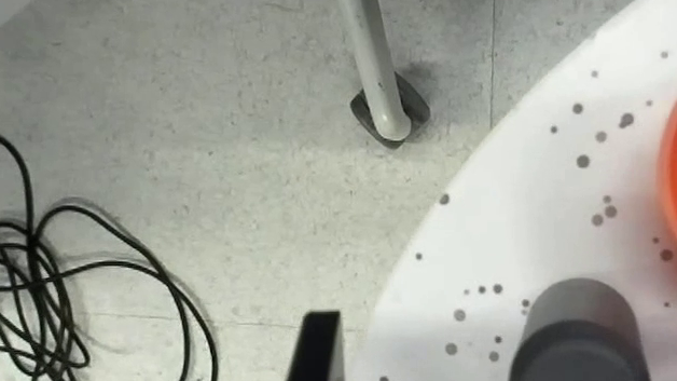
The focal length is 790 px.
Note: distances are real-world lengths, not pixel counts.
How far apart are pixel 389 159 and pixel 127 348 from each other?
0.37 metres

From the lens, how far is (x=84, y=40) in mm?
899

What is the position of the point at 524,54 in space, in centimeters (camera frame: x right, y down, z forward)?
(17.3, -12.6, 73.1)

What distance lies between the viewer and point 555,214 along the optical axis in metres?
0.20

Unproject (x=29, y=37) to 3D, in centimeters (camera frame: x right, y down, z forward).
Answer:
(-33.4, -16.5, 92.3)

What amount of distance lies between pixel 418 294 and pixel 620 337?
76 mm

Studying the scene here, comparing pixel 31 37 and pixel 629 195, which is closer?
pixel 629 195

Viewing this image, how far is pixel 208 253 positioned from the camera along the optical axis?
0.86 meters

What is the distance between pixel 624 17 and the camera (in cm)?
19.3

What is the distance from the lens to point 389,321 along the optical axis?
218mm

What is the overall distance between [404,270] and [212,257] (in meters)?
0.66

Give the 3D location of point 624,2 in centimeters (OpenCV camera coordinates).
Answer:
(25.6, -16.8, 69.8)

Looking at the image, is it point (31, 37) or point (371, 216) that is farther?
point (31, 37)

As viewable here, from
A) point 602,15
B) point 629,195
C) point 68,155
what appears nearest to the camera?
point 629,195

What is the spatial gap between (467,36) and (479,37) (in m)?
0.01

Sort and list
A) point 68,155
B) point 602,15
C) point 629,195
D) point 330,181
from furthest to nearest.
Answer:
point 68,155 > point 330,181 > point 602,15 > point 629,195

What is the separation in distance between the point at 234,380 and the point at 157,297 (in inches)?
4.89

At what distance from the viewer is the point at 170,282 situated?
87.2 centimetres

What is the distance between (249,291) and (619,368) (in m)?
0.72

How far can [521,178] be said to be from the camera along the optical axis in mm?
205

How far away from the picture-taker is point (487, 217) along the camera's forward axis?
20.8cm

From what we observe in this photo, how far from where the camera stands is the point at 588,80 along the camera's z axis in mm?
198

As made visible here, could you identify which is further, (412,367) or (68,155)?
(68,155)
